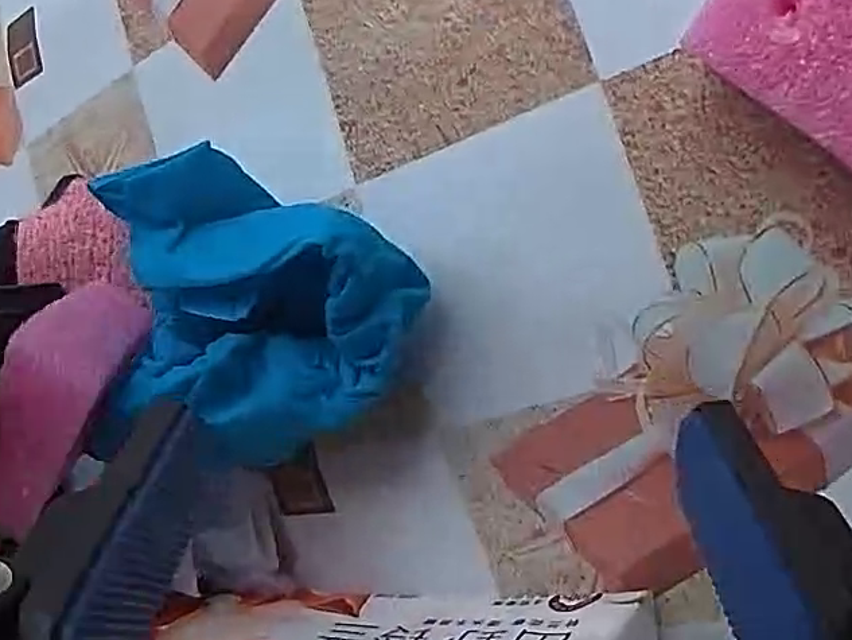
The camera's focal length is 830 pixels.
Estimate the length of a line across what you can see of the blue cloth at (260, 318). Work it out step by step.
Actual size ~ 6.4 cm
Edges: (258, 185), (263, 465)
Apparent size = sqrt((263 - 258)**2 + (465 - 185)**2) = 280 px
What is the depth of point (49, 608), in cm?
6.9
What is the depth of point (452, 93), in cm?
19.1
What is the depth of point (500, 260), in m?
0.188
